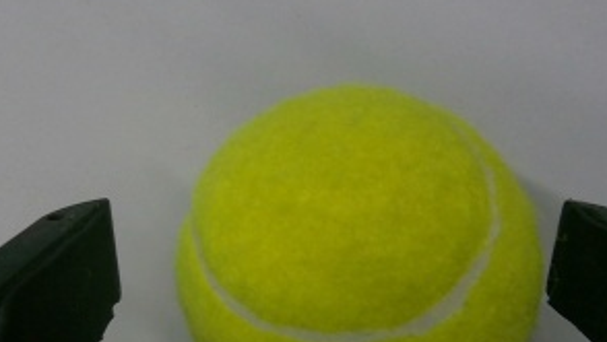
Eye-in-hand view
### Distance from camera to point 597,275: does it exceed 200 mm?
no

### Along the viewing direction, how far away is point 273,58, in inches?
5.7 in

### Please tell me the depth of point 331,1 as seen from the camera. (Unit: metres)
0.151 m

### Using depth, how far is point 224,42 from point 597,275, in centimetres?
12.1 cm

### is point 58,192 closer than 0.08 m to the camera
no

